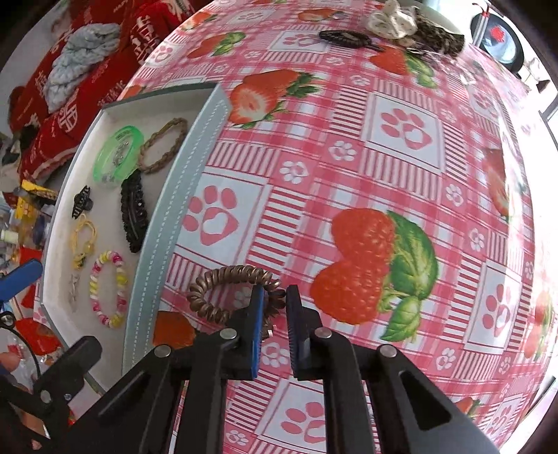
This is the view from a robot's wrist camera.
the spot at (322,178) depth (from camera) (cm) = 14.3
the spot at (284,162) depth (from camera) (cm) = 14.9
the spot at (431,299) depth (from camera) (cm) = 11.3
